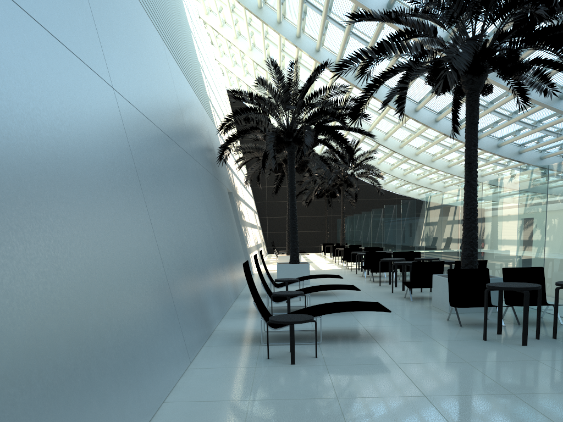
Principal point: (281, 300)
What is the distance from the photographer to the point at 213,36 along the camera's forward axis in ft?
92.0

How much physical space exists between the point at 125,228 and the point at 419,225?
13723mm

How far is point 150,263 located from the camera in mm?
5176

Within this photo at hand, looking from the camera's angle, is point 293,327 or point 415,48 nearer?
point 293,327

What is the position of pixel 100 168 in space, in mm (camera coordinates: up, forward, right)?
(1193, 4340, -1635)

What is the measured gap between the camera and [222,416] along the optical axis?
408 centimetres

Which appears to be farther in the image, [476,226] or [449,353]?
[476,226]

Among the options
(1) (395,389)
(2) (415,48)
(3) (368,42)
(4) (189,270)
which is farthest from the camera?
(3) (368,42)

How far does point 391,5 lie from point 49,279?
47.0 feet

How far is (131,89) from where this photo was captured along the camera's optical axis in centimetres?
625

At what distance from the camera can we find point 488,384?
475 centimetres

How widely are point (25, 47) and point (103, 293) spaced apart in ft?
5.97

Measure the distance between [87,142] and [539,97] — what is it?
47.4 feet

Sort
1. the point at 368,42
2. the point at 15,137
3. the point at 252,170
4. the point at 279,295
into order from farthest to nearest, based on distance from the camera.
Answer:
1. the point at 252,170
2. the point at 368,42
3. the point at 279,295
4. the point at 15,137

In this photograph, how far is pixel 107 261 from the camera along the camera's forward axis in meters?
3.95

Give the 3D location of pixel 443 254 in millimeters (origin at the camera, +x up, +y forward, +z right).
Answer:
(1351, 14235, 4809)

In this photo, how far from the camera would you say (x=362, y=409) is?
13.7 feet

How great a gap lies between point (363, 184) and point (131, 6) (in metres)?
32.9

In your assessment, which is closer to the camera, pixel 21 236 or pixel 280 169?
pixel 21 236

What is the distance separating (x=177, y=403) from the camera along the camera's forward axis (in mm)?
4437

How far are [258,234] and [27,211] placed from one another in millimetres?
28196

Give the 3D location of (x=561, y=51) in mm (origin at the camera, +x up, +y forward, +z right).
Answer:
(3941, 7607, 4437)

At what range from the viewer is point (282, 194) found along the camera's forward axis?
3890 cm
